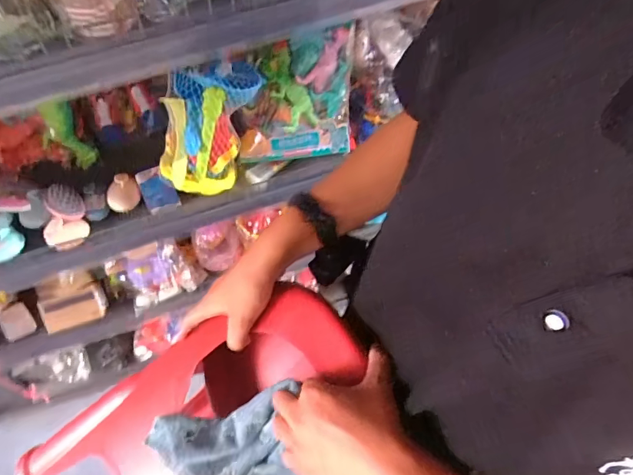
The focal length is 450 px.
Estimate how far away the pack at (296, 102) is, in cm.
89.5
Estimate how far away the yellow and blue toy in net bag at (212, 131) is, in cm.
84.9
